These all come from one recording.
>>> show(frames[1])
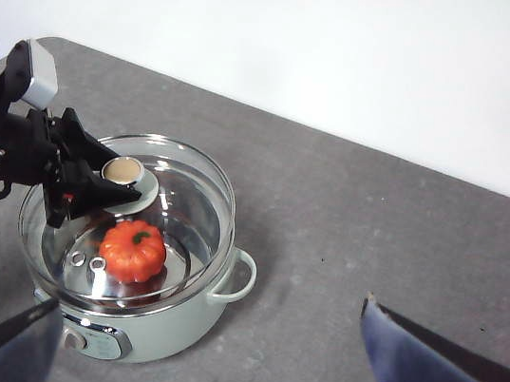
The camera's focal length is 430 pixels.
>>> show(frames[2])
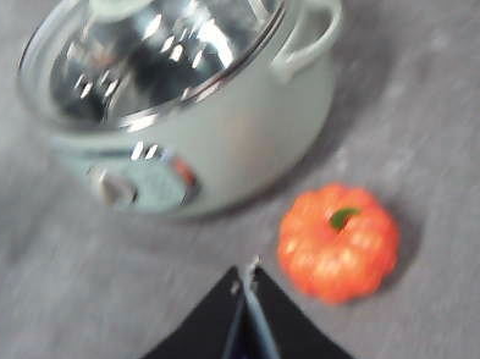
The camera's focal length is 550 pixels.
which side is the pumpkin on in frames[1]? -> left
